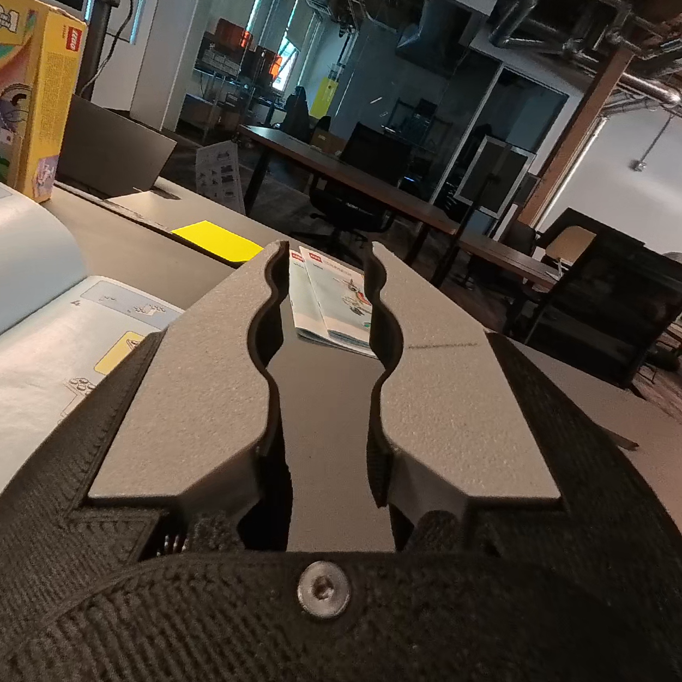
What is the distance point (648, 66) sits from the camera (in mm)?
4070

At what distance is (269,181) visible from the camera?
4.60m

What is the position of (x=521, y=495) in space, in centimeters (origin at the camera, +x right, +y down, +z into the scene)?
(2.6, 2.1, 6.8)

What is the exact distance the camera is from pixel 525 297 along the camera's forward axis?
6.702ft

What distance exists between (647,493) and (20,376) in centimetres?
22.2

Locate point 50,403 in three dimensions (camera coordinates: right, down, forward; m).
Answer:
(-0.124, 0.024, 0.187)

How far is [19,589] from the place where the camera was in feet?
0.19

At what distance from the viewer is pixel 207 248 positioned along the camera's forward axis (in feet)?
1.32

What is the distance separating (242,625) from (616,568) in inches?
1.82

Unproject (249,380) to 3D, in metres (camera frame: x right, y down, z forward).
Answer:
(-0.017, 0.006, 0.084)

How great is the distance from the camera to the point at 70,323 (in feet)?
0.75

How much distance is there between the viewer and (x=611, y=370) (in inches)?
78.38

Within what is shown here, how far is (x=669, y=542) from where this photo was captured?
0.06 meters

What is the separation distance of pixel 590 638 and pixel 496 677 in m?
0.01

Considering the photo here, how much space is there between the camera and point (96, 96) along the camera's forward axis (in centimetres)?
401.7

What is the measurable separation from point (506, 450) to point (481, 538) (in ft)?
0.05
